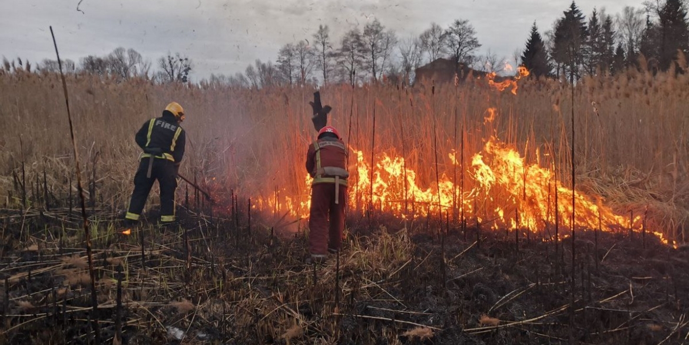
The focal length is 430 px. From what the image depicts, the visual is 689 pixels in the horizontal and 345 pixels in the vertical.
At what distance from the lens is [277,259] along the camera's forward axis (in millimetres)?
4258

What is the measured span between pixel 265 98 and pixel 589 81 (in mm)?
6770

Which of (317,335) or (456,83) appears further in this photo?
(456,83)

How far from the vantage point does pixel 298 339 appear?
2910 mm

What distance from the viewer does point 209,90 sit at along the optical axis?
10.6 metres

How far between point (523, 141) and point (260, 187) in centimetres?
439

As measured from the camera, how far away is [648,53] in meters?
23.7

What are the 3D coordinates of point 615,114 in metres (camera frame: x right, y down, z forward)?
(4.56, -0.97, 7.21)

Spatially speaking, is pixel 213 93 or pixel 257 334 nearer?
pixel 257 334

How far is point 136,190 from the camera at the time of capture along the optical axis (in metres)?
5.53

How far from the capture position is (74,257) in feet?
13.8

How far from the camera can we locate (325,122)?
5348mm

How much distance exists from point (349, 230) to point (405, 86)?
3.14 metres

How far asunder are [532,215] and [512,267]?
1.65 meters

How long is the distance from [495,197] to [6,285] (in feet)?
17.0

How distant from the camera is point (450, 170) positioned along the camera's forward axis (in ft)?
21.1

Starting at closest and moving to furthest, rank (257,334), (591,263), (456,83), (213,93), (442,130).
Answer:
(257,334) → (591,263) → (456,83) → (442,130) → (213,93)

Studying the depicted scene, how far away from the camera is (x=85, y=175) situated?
6.84 metres

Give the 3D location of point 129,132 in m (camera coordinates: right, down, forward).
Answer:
(-4.12, -0.77, 8.25)

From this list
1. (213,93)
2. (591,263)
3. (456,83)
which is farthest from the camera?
(213,93)

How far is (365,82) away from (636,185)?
182 inches

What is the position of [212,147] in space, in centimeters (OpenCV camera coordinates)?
(-249, -48, 809)
